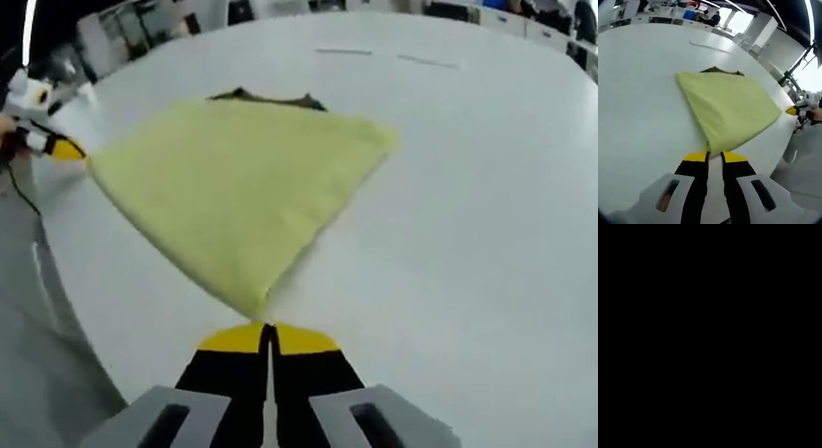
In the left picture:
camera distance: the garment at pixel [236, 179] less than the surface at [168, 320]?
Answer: no
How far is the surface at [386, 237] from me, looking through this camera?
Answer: 16.9 cm
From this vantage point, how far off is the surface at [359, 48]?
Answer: 44.7 cm
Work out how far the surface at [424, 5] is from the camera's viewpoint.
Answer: 208.1 cm
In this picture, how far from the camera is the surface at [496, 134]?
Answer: 21.5 cm
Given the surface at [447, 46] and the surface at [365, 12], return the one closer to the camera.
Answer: the surface at [447, 46]
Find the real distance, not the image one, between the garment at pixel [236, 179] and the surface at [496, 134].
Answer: 26.7 cm
